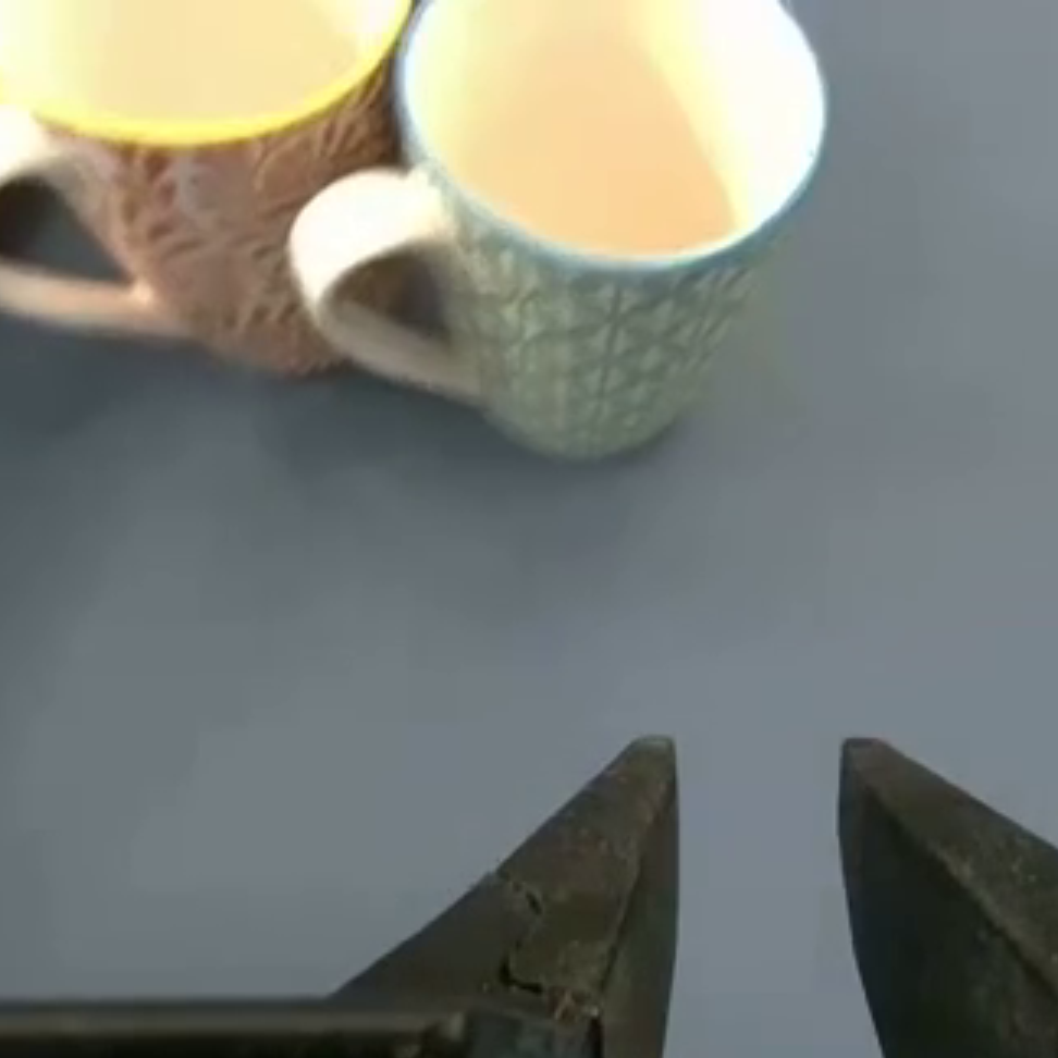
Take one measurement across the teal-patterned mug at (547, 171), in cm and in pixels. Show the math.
Actual span ≈ 7.6 cm
Edges: (399, 94), (749, 277)
Span in pixels = √((749 - 399)² + (277 - 94)²) = 395 px
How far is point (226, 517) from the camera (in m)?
0.28
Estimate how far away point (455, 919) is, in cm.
6.8
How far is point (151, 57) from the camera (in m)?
0.23
